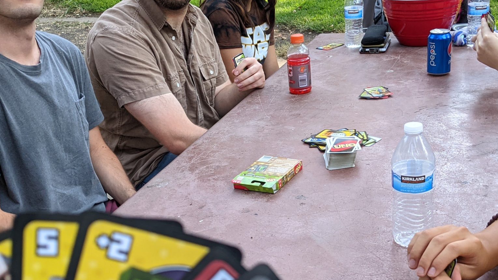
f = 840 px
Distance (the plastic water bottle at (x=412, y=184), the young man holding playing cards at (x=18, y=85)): 0.92 meters
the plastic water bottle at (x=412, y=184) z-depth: 1.51 meters
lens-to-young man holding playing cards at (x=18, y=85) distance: 1.87 meters
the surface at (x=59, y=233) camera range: 0.90 meters
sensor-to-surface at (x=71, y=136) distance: 1.99 meters
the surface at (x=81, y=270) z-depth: 0.90 meters
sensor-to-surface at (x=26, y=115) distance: 1.87 meters
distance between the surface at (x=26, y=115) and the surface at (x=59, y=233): 1.05 meters
